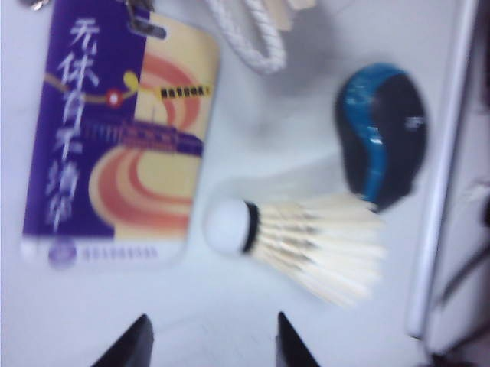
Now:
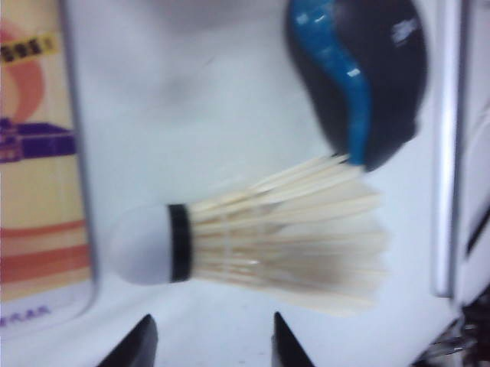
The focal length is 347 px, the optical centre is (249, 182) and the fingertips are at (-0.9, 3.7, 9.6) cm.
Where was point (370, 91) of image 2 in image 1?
[386, 157]
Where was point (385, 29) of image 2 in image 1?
[401, 118]
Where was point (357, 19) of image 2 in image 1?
[385, 109]
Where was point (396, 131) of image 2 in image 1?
[397, 188]
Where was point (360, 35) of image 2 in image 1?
[385, 119]
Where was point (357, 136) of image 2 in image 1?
[372, 184]
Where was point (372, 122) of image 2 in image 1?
[383, 178]
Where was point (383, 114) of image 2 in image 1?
[391, 173]
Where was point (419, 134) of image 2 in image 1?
[414, 195]
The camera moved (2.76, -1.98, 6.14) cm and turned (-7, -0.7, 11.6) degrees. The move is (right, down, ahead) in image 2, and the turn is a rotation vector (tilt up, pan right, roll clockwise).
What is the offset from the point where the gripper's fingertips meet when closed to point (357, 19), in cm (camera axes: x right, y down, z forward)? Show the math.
Match in image 1: (385, 109)
Lens distortion: small
Without the rotation = (385, 109) rotated by (7, 0.7, -11.6) degrees = (373, 35)
Disparity in x = 373 - 357 = 16 px
Pixels from centre = 373 - 249 = 124 px
Depth = (focal length · move right - pixels from centre · move ahead) / disparity = (347 · 2.76 - 124 · 6.14) / 16 = (957.72 - 761.36) / 16 = 196.36 / 16 = 12.3 cm
Right of the camera = (x - centre x) · depth / focal length = (357 - 249) · 12.3 / 347 = 3.8 cm
Down from the camera = (y - centre y) · depth / focal length = (19 - 182) · 12.3 / 347 = -5.8 cm
From the fingertips = (right, down, depth) - fingertips = (3.8, -5.8, 12.3) - (-0.9, 3.7, 9.6) = (4.7, -9.5, 2.7) cm
Between the fingers? no
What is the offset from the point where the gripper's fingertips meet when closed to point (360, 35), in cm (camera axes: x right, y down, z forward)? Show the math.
Match in image 1: (385, 119)
Lens distortion: small, but the point shifts too little to triangulate reliably
Estimated depth ≈ 12.7 cm
Right of the camera = (x - centre x) · depth / focal length = (360 - 249) · 12.7 / 347 = 4.1 cm
Down from the camera = (y - centre y) · depth / focal length = (35 - 182) · 12.7 / 347 = -5.4 cm
From the fingertips = (right, down, depth) - fingertips = (4.1, -5.4, 12.7) - (-0.9, 3.7, 9.6) = (5.0, -9.1, 3.1) cm
Between the fingers? no
